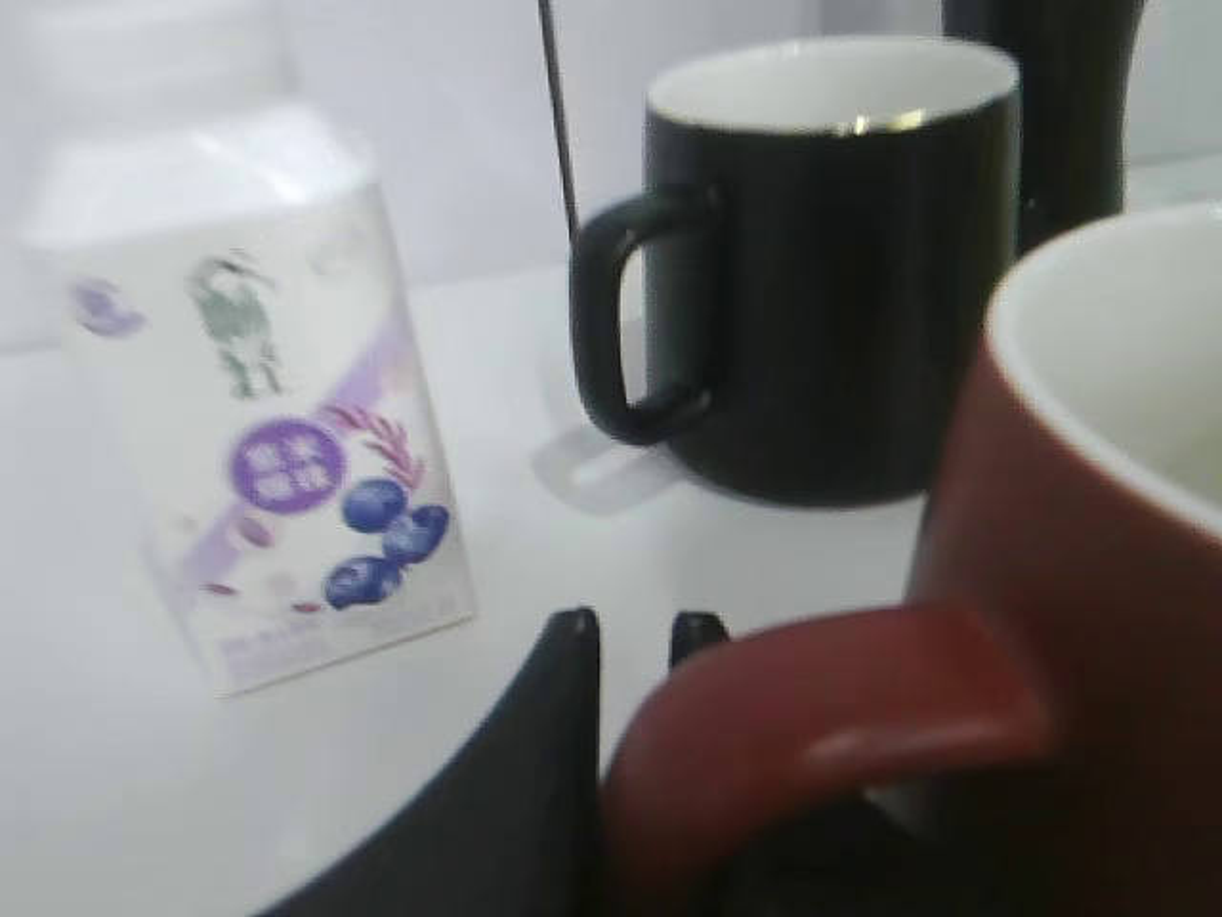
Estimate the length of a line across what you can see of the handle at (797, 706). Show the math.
Physical size ≈ 1.3 cm
Edges: (769, 633), (834, 799)
Apparent size = √((834 - 769)² + (799 - 633)²) = 178 px
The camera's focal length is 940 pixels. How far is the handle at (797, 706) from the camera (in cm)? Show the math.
Distance = focal length · physical size / apparent size = 940 · 1.3 / 178 = 6.9 cm
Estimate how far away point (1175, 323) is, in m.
0.10
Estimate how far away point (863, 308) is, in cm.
19.3
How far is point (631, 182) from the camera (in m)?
0.36
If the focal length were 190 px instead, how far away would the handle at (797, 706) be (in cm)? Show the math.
Distance = focal length · physical size / apparent size = 190 · 1.3 / 178 = 1.4 cm
